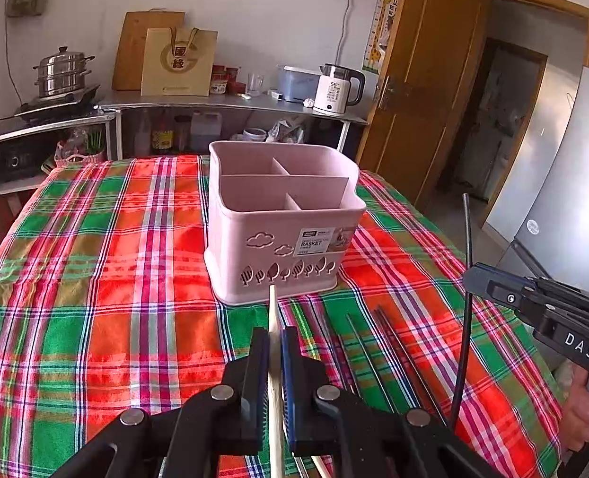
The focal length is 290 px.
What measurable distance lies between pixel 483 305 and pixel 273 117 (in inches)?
55.81

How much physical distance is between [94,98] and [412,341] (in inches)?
60.70

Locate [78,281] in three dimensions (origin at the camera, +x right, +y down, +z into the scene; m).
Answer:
(-0.232, 0.041, 0.247)

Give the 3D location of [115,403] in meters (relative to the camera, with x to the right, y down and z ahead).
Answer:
(-0.142, 0.129, 0.172)

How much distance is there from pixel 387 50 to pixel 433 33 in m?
0.346

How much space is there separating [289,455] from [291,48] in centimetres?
170.0

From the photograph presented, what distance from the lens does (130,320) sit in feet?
0.769

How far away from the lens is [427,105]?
1.402 m

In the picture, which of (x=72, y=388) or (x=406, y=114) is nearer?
(x=72, y=388)

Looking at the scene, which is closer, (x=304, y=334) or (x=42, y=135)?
(x=304, y=334)

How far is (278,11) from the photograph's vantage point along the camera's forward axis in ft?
3.955

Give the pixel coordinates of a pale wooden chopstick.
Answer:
(274, 308)

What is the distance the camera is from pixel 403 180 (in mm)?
1703

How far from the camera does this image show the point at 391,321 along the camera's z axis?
0.315 metres

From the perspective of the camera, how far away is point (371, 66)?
156.3 cm

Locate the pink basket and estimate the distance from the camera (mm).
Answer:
(280, 232), 259 mm

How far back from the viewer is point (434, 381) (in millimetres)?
255

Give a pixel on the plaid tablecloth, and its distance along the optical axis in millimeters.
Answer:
(115, 308), 241 millimeters

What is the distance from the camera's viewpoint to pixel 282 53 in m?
1.363

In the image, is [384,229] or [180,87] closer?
[384,229]
